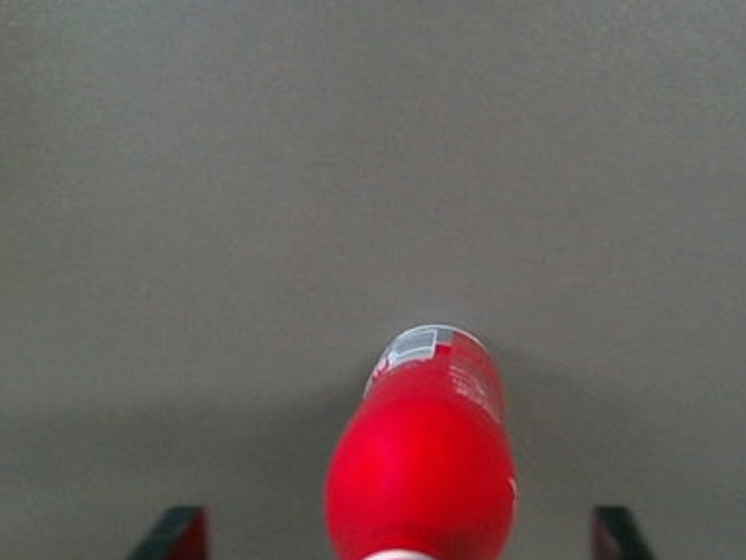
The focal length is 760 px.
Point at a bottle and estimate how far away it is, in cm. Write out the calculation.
Location: (421, 478)
Endpoints: (327, 528), (505, 536)
Size in pixels = √((505 − 327)² + (536 − 528)²) = 178 px
True size ≈ 4.1 cm
Distance = focal length × true size / size in pixels = 760 × 4.1 / 178 = 17.5 cm
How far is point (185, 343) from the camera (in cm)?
30.2
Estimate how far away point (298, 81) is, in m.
0.291
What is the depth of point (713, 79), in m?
0.290
